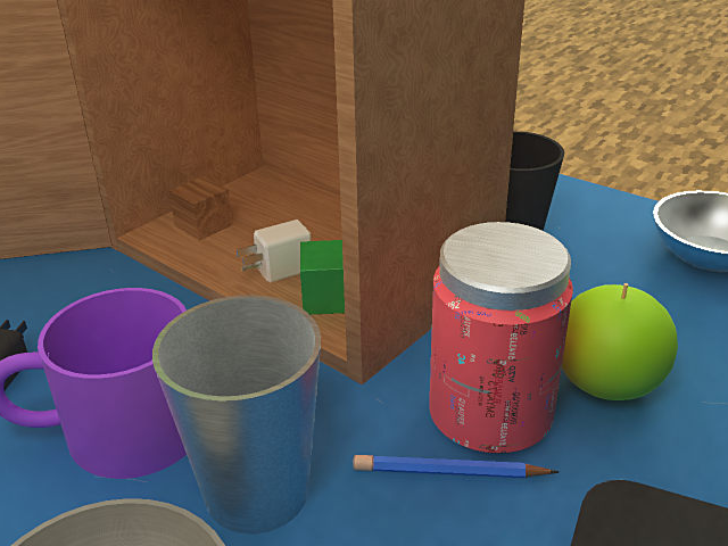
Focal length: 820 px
Query: Compare the depth of the block at (x=322, y=276) and the bowl at (x=719, y=230). Which is farther?
Result: bowl
Query: Compare the depth of pixel (x=372, y=393) and the mug at (x=102, y=407). Which is farther?
Result: pixel (x=372, y=393)
Query: Compare the depth of pixel (x=391, y=131) and pixel (x=66, y=239). Which is farther?
Result: pixel (x=66, y=239)
